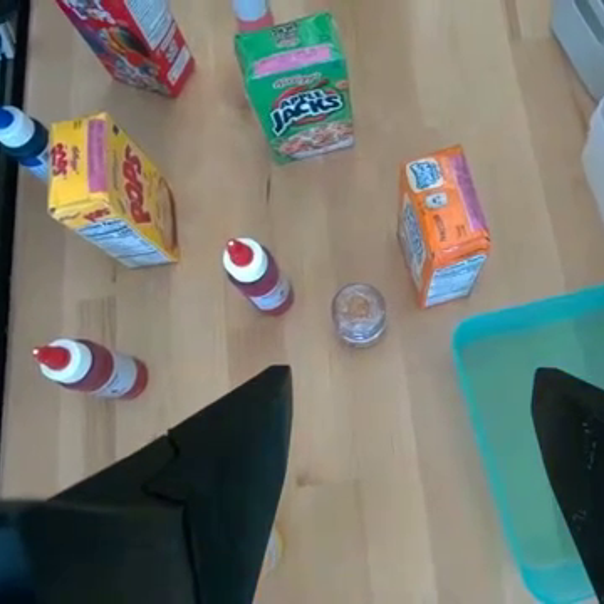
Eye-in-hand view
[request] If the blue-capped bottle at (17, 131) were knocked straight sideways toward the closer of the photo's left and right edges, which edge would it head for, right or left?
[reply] Left.
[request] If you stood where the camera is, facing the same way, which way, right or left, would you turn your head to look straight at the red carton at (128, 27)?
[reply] Left.
